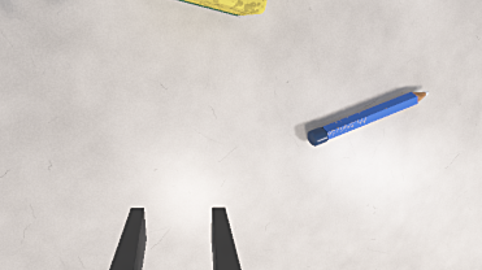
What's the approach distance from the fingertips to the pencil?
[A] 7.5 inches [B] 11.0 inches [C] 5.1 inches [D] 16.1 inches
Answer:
C
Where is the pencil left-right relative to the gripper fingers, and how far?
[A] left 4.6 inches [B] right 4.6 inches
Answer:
B
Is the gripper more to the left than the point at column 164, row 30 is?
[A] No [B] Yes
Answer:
A
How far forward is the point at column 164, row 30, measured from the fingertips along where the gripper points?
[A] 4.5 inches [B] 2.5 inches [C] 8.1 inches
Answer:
A
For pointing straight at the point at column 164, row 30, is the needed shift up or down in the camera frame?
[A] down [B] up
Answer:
B
